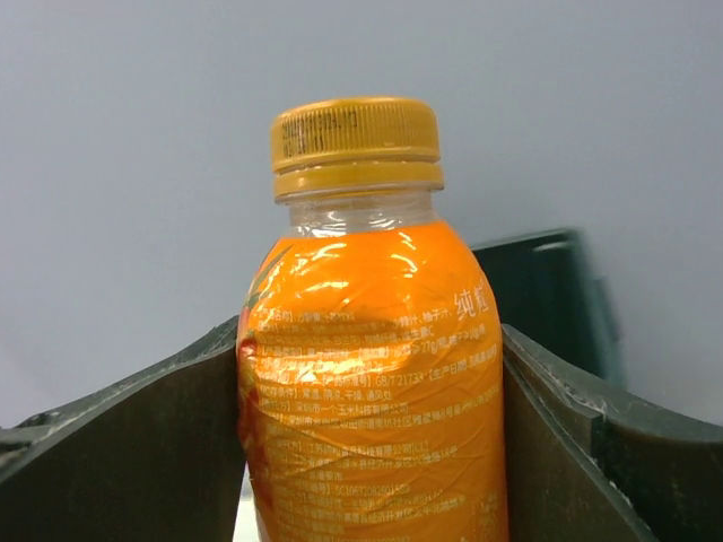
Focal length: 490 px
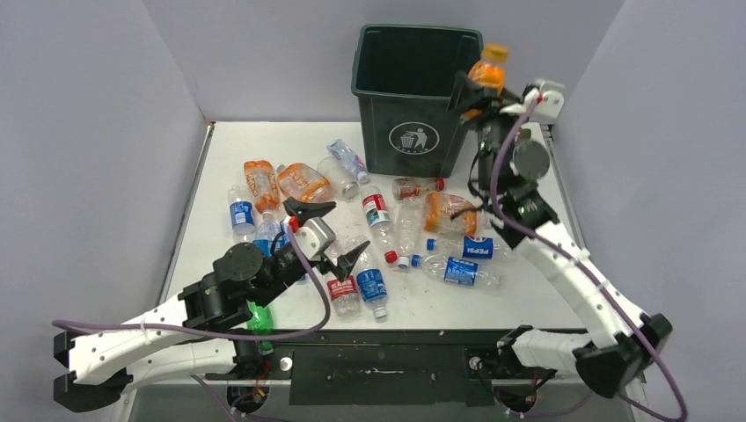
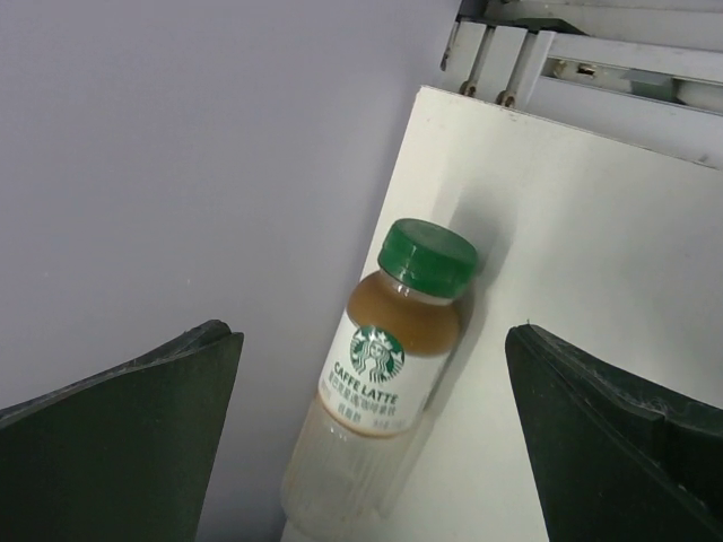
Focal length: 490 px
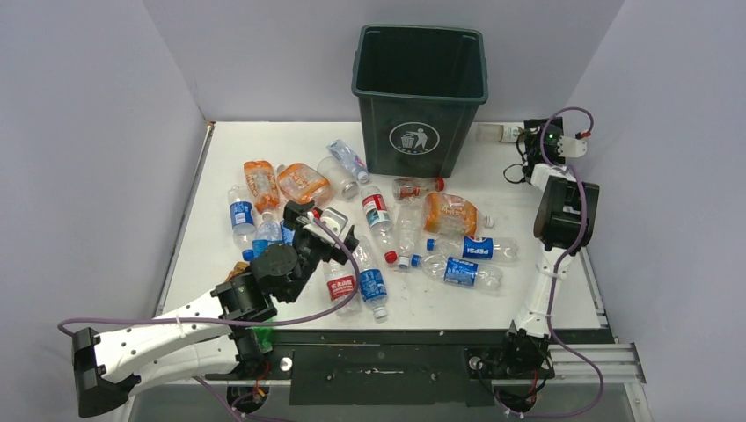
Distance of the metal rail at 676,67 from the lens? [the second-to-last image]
6.6 in

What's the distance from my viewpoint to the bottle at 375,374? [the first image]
3.5 in

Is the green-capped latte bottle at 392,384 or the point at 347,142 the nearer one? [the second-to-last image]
the green-capped latte bottle at 392,384

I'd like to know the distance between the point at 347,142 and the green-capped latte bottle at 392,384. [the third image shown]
5.3 in

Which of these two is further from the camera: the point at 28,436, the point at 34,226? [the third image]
the point at 34,226

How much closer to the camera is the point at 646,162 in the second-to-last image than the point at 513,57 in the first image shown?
12.6 in

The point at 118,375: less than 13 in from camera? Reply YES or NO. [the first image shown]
NO

